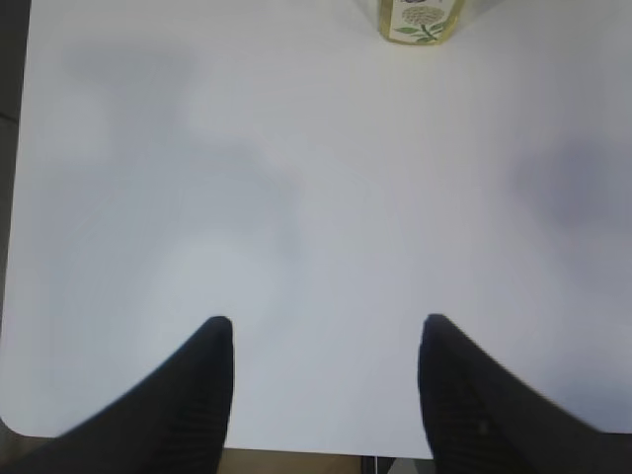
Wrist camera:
Find the depth of pixel (163, 253). In metres, please.
0.385 metres
What's the distance from my viewpoint to pixel (237, 113) in metres?
0.391 metres
What depth would a depth sensor at the camera report for pixel (330, 206) in metres?
0.379 metres
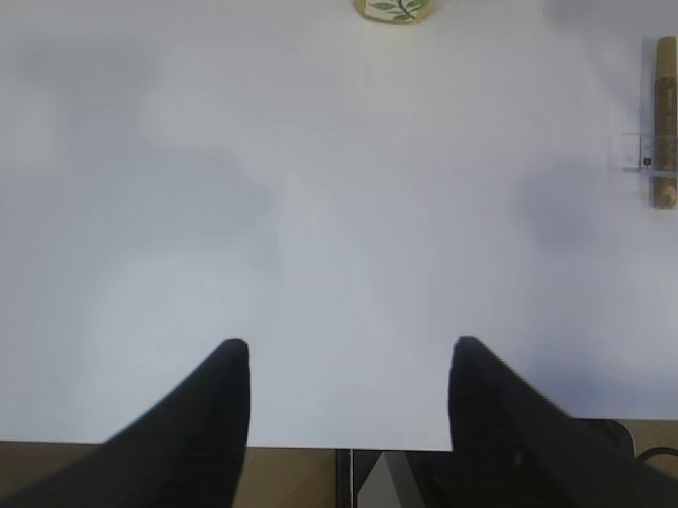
Find the depth of pixel (532, 283). In metres, please.
0.384 metres
What's the distance from my viewpoint to pixel (36, 210) in metres?
0.380 metres
What depth would a depth sensor at the camera report for pixel (468, 374) in metres?
0.103 metres
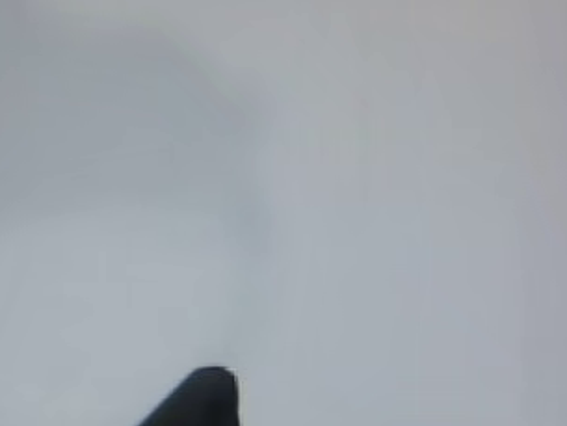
Find the depth of pixel (79, 317). In metres, please.
0.387 metres
What's the distance from my viewpoint to pixel (352, 387) in metres?
0.376 metres
What depth would a depth sensor at the camera report for pixel (316, 43) in metres?
0.386 metres
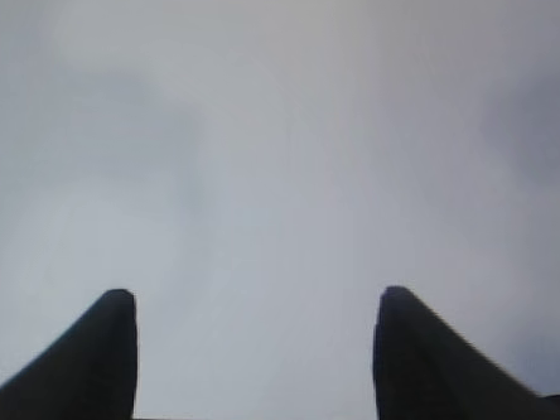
Find the depth of pixel (487, 70). In metres, please.
0.387 metres
What's the distance from my viewpoint to pixel (144, 52) in metres?
0.384 metres
What depth would a depth sensor at the camera report for pixel (355, 222) in metres?
0.383 metres
